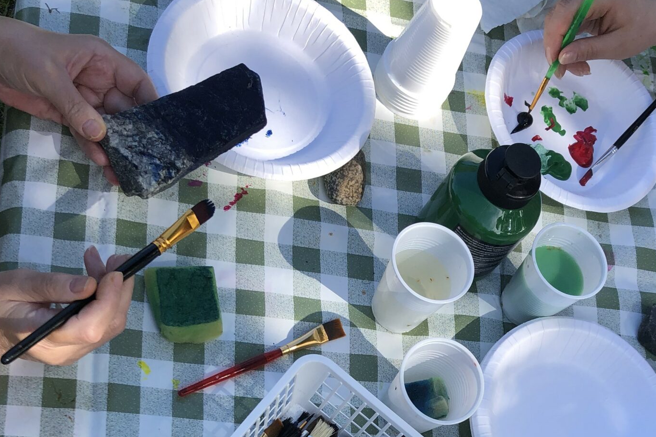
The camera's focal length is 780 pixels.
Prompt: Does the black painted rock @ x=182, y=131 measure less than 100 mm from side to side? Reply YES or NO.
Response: YES

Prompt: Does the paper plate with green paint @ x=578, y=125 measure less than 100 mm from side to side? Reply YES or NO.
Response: NO

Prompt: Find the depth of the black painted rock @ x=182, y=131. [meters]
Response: approximately 0.581 m

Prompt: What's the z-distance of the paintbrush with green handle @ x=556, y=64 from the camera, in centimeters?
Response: approximately 69.4 cm

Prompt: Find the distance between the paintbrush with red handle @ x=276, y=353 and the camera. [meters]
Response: approximately 0.586 m

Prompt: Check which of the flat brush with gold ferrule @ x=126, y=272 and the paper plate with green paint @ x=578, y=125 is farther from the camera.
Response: the paper plate with green paint

